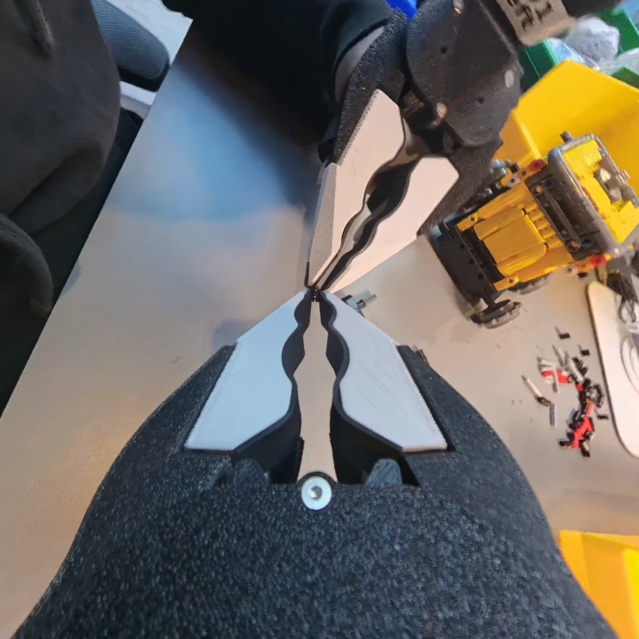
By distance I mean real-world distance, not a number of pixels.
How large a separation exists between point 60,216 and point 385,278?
0.729 feet

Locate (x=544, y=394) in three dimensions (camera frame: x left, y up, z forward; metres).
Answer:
(-0.234, -0.078, 0.279)

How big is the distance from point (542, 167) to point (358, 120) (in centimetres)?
15.1

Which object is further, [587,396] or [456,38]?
[587,396]

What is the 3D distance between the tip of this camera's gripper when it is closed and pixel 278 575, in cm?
12.4

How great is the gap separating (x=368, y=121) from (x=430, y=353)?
17.9 cm

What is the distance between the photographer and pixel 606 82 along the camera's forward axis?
333 millimetres

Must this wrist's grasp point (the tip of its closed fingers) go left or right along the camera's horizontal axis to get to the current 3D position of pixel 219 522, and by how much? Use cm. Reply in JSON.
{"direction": "left", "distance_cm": 1.8}

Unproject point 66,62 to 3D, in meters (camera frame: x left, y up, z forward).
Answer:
(0.128, 0.130, 0.136)

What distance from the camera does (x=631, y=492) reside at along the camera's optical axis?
0.947 ft

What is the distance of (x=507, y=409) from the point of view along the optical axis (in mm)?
252

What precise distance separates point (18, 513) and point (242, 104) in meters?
0.299

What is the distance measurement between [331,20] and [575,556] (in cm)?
45.3

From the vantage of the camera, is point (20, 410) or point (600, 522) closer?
point (20, 410)

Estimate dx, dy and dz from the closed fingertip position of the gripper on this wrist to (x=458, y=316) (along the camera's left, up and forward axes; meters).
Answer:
(-0.136, -0.011, 0.110)

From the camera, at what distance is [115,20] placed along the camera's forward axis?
0.274m

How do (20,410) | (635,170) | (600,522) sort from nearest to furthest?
(20,410), (600,522), (635,170)

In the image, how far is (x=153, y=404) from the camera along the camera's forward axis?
0.486 feet

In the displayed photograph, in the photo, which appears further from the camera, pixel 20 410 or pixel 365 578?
pixel 20 410

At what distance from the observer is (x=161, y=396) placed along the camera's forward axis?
0.150m

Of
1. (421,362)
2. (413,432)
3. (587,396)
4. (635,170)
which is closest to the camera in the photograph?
(413,432)

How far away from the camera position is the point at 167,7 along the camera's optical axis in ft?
0.775

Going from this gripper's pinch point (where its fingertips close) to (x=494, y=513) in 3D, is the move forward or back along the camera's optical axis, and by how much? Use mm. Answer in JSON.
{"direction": "back", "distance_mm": 100}

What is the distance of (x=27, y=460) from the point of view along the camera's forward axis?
12.3 centimetres

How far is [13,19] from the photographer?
11.1 centimetres

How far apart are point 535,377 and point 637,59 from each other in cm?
50.6

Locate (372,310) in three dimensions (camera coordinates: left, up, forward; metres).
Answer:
(-0.045, 0.008, 0.224)
